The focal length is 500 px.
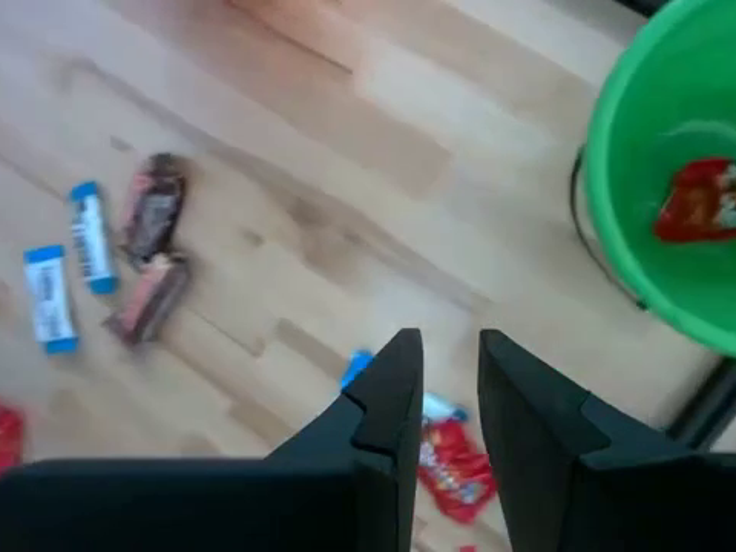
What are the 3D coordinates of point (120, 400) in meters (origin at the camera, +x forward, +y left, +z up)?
(0.460, 0.217, -0.110)

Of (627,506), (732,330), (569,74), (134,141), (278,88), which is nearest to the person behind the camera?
(627,506)

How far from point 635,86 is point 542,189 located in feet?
0.40

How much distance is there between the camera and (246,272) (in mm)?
413

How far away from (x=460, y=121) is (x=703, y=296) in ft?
0.64

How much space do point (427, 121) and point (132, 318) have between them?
285 mm

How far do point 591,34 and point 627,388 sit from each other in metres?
0.24

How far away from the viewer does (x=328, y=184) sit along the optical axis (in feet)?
1.27

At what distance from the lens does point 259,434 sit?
1.379 ft

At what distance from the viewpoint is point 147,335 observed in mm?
433

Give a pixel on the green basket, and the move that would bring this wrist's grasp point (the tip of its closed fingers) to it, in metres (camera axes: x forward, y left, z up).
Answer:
(646, 292), offset (0.089, -0.095, 0.011)

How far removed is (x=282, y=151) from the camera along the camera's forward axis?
396mm

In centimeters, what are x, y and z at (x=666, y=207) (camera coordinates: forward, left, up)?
(30.2, -19.1, 4.4)

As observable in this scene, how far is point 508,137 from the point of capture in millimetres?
343

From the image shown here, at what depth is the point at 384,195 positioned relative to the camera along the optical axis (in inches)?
14.73

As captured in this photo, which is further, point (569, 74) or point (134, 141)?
point (134, 141)

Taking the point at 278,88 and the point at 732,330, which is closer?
the point at 732,330

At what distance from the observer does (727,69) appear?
254mm
